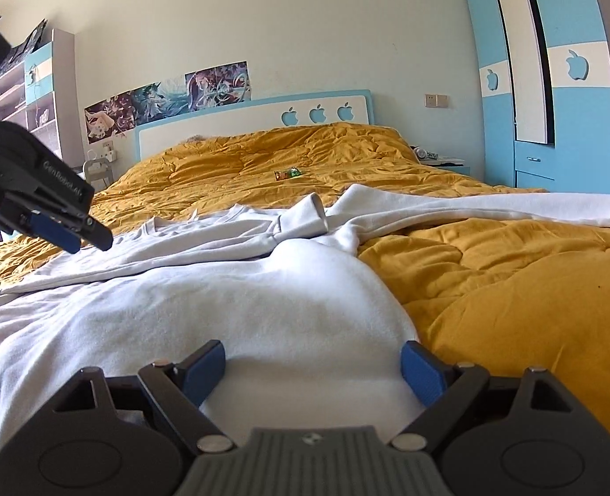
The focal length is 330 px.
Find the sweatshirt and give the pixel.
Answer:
[229,299]

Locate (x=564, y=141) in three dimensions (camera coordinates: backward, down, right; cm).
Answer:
(-115.7, -53.2, 122.5)

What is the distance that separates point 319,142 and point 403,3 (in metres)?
1.268

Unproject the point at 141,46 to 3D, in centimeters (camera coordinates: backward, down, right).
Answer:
(-181.0, -143.9, -115.4)

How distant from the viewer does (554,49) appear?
1.005m

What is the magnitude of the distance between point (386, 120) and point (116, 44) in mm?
2023

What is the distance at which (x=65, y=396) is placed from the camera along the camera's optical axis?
0.063m

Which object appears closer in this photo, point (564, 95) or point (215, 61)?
point (564, 95)

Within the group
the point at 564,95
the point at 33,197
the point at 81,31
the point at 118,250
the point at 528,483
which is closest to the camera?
the point at 528,483

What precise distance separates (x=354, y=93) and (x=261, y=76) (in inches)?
23.60

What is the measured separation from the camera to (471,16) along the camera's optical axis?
168.9 centimetres

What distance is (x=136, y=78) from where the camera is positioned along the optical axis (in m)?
1.888

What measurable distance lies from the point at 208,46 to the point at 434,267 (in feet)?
7.387

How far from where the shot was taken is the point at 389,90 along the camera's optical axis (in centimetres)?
194.6

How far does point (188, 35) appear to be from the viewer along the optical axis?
71.28 inches

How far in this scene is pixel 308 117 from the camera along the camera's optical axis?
76.85 inches

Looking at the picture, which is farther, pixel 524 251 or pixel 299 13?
pixel 299 13

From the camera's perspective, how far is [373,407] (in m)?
0.105
